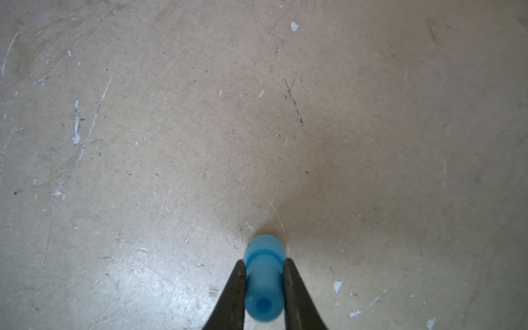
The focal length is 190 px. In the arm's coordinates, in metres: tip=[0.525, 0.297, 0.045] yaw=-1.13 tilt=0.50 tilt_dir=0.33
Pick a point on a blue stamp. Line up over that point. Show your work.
Blue stamp: at (264, 283)
Where the gripper would land: (263, 270)
Offset right in the picture: about -0.001 m
Offset up in the picture: about 0.003 m
Picture right, in the arm's axes = (cos(yaw), sin(yaw)) = (cos(-1.13), sin(-1.13)) = (0.427, -0.904)
Picture up, in the arm's axes = (-sin(yaw), cos(yaw)) = (0.904, 0.427)
Move = offset right * picture right + offset up * picture up = -0.001 * (0.427, -0.904) + 0.003 * (0.904, 0.427) = (0.002, 0.002) m
Target = tip + move = (0.525, 0.297) + (0.002, 0.002) = (0.527, 0.299) m
Distance to move = sqrt(0.002^2 + 0.002^2) = 0.003 m
Lined up before moving (within 0.02 m)? 0.003 < 0.02, so yes
